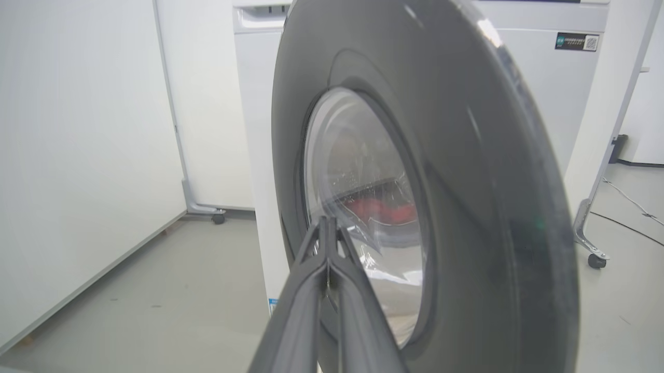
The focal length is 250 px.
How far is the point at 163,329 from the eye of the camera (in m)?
0.685

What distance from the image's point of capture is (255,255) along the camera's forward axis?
1023 mm

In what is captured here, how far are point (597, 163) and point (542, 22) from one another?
3.042 ft

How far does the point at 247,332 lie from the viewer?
68.2cm

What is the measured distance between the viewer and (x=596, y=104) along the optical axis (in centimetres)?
84.3

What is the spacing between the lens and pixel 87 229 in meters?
0.751

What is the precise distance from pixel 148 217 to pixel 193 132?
0.413 metres

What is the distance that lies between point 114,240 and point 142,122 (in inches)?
17.66

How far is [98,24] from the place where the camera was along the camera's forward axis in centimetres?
71.3

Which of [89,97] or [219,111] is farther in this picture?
[219,111]

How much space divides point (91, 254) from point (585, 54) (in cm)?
127.2

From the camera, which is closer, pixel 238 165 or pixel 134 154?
pixel 134 154

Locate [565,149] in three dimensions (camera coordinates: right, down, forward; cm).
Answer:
(38.7, -8.5, 40.7)

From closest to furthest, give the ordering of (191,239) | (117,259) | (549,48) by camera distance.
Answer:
(549,48), (117,259), (191,239)

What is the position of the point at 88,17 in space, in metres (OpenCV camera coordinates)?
(-0.709, -0.531, 0.676)

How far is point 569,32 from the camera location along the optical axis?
34.1 cm

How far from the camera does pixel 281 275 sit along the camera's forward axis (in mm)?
572
